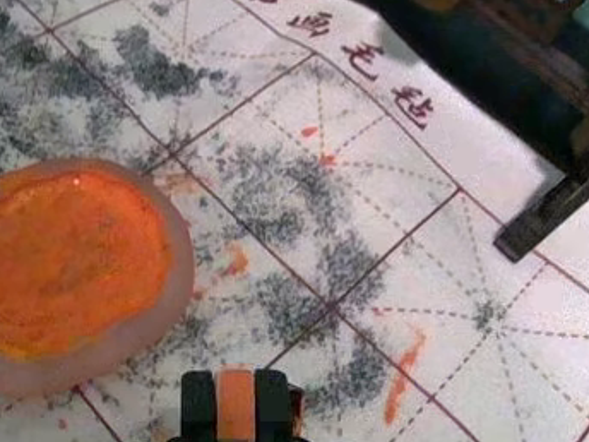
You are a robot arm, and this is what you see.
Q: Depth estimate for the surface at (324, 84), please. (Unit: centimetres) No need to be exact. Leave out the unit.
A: 34
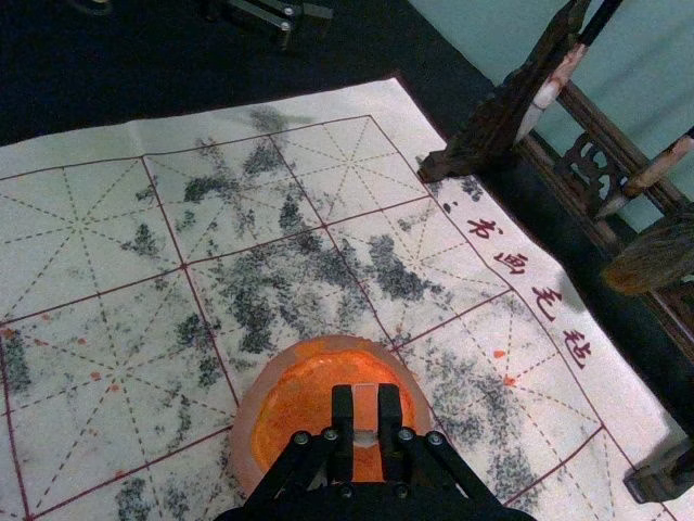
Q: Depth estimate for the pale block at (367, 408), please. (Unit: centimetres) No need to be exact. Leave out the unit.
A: 15
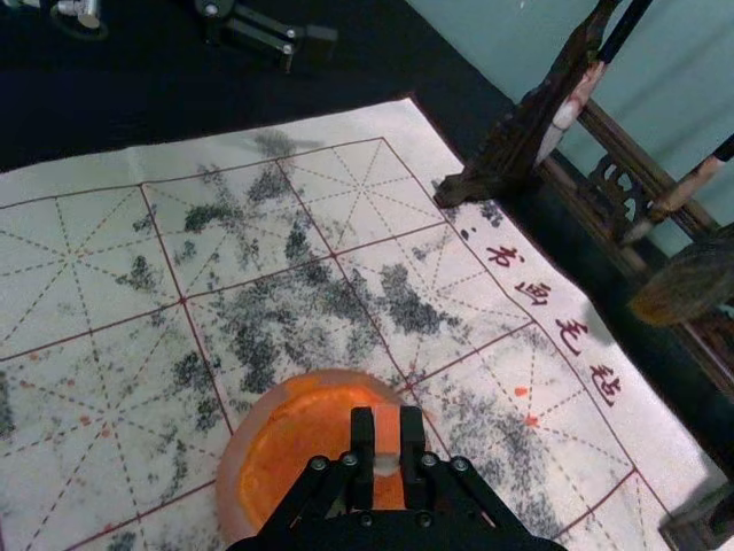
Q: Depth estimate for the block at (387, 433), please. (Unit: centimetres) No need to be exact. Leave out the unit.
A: 15
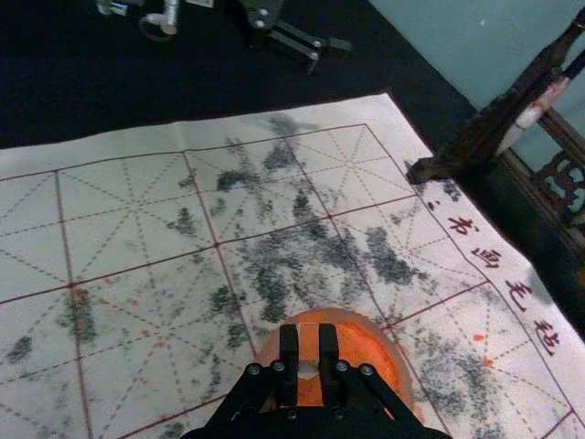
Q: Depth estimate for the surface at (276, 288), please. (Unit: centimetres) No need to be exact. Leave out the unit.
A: 26
